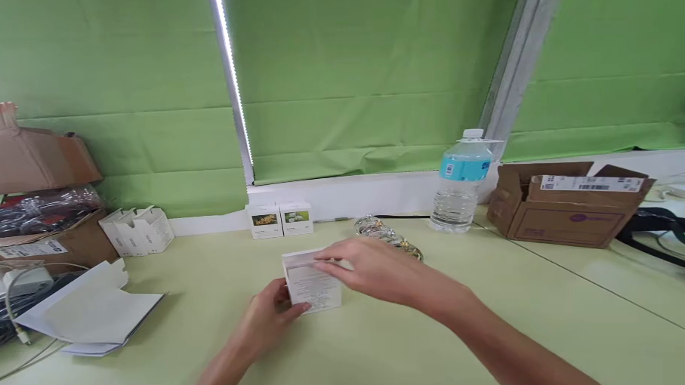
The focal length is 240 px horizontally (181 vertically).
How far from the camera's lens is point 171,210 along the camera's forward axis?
0.54 meters

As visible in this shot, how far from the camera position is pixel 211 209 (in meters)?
0.56

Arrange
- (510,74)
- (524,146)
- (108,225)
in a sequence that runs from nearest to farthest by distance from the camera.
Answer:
1. (108,225)
2. (510,74)
3. (524,146)

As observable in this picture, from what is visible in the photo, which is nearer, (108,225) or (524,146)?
(108,225)

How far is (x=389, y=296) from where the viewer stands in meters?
0.23

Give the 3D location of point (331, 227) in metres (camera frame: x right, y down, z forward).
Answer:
(-0.034, 0.129, 0.674)

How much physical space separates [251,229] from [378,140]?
49.9 cm

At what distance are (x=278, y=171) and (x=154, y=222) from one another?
0.36 meters

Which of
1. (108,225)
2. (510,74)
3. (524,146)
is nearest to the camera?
(108,225)

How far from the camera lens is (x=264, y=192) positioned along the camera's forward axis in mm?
603

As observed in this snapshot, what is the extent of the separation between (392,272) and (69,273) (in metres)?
0.61

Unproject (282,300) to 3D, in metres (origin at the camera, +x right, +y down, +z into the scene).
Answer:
(-0.105, 0.248, 0.399)

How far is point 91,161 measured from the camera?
1.509 ft

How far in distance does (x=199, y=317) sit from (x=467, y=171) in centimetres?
61.7

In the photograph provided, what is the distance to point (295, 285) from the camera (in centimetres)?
33.9

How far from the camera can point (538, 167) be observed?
0.60m

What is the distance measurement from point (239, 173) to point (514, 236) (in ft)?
2.19

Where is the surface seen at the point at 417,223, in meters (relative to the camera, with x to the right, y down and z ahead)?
(0.192, 0.110, 0.689)

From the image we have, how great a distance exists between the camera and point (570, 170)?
636 mm

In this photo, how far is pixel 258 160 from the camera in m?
0.65

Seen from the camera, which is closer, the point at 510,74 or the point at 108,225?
the point at 108,225

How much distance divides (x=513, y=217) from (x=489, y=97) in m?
0.43
